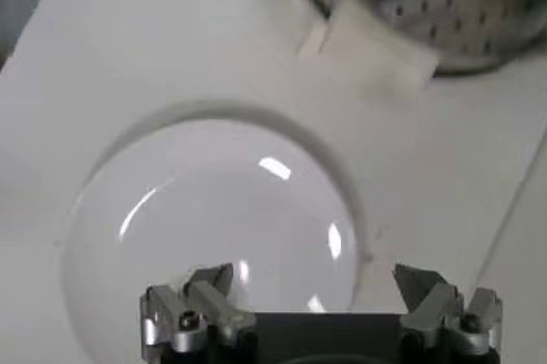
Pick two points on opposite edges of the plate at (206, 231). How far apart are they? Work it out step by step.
Physical span ≈ 29.8 cm
Opposite edges: (64, 281), (339, 191)
Span in pixels = √((339 - 64)² + (281 - 191)²) = 289 px
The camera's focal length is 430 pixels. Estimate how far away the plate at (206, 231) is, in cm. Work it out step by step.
Distance from the camera = focal length · physical span / span in pixels = 430 · 29.8 / 289 = 44.3 cm
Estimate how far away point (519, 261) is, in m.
0.517
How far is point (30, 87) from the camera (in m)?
0.427
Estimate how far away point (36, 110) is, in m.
0.430
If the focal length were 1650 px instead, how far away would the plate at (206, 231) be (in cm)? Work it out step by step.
Distance from the camera = focal length · physical span / span in pixels = 1650 · 29.8 / 289 = 170.1 cm
